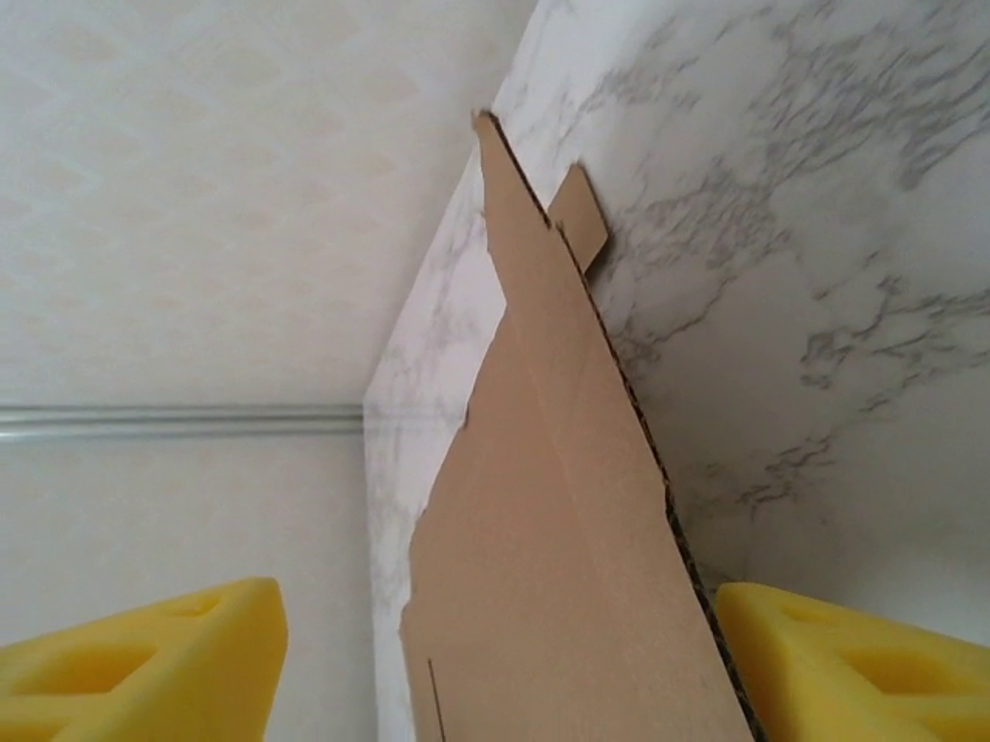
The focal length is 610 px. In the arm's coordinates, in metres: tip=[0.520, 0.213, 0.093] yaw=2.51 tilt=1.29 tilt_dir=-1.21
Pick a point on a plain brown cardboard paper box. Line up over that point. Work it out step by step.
Plain brown cardboard paper box: at (554, 625)
Going straight down, the gripper lands at: (862, 579)
Gap right in the picture ~ -0.138 m
Gap up in the picture ~ -0.043 m
Picture right, in the arm's axes = (cos(yaw), sin(yaw)) = (cos(2.51), sin(2.51)) = (-0.807, 0.590)
Picture up, in the arm's axes = (-sin(yaw), cos(yaw)) = (-0.590, -0.807)
Move = gap right * picture right + gap up * picture up = -0.138 * (-0.807, 0.590) + (-0.043) * (-0.590, -0.807) = (0.137, -0.047) m
Target = tip + move = (0.520, 0.213) + (0.137, -0.047) = (0.657, 0.166) m
Length of the move = sqrt(0.137**2 + (-0.047)**2) = 0.145 m
Already lined up (within 0.02 m)? 0.145 >= 0.02, so no
